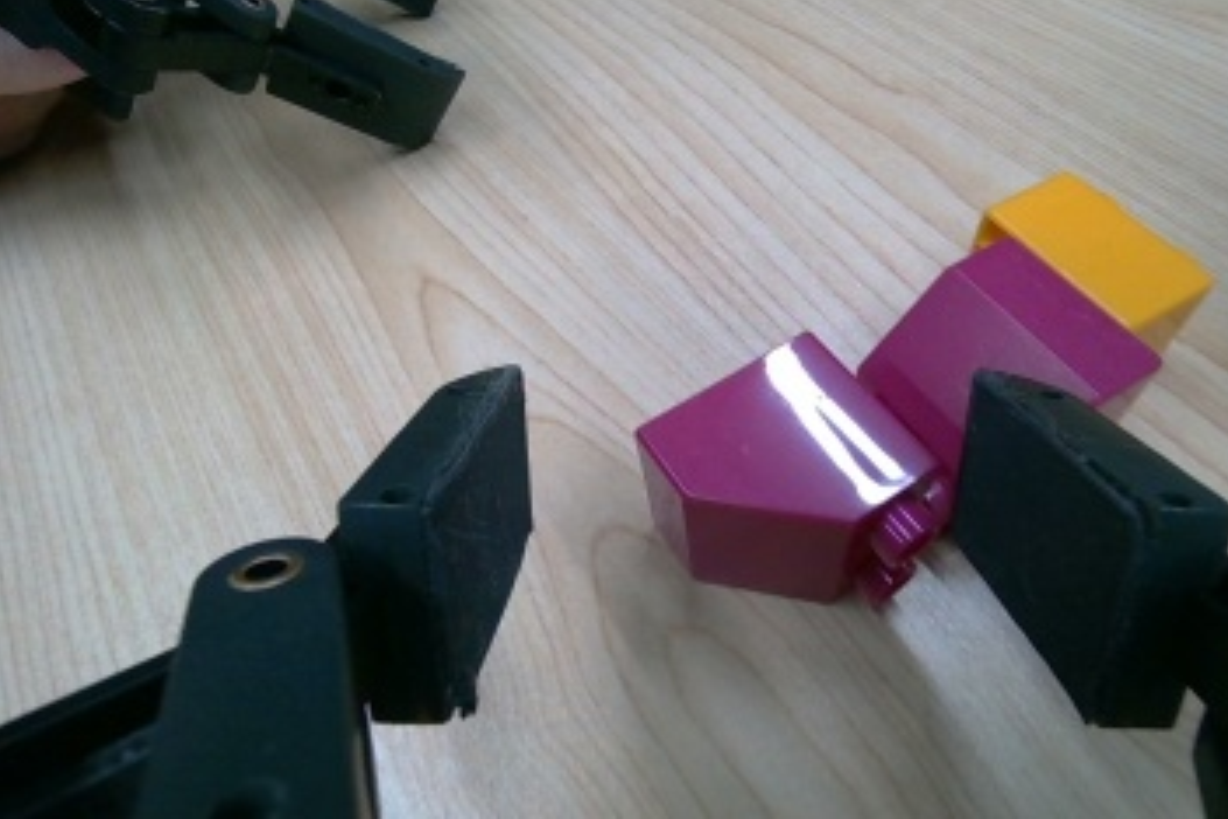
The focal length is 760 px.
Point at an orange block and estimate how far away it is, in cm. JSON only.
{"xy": [1149, 285], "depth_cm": 11.7}
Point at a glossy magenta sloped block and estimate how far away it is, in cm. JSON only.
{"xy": [799, 495], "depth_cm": 10.0}
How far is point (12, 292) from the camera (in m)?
0.18
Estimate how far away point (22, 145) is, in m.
0.21
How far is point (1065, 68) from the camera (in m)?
0.20
